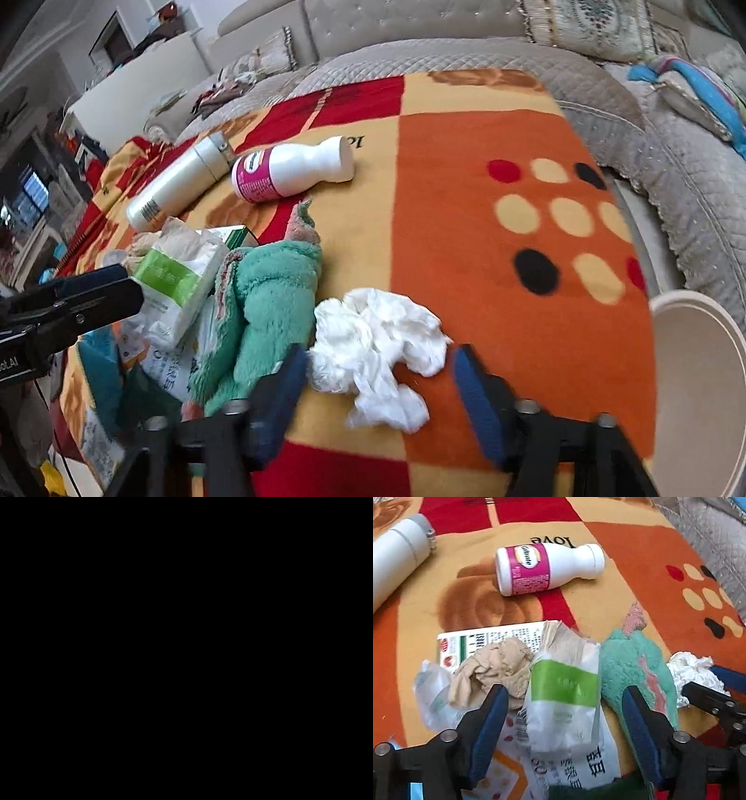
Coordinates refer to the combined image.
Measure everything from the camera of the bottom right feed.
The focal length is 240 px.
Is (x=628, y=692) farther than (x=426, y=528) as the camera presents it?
No

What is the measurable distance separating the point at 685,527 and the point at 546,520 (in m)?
1.000

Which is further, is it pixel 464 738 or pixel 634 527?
pixel 634 527

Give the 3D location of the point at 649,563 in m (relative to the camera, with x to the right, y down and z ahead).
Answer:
(0.123, -0.115, 0.297)

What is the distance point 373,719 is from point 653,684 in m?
0.235

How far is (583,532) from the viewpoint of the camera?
1.030 ft

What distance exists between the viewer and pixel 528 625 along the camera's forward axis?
19.4cm

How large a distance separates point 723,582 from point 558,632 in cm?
97.3

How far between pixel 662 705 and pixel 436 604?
0.754 feet

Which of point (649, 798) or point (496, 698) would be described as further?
point (649, 798)

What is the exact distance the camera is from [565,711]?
135mm

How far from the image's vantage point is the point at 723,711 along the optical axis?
140 mm

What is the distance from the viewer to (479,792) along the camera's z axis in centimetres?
11.8

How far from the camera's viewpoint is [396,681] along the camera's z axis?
0.180 metres

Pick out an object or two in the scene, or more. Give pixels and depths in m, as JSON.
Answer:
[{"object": "green-banded wrapper", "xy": [564, 694], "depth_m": 0.135}]

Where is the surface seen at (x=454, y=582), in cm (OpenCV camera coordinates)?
(-11.8, -7.2, 24.2)

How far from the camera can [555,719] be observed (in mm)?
126

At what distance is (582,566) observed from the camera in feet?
0.768
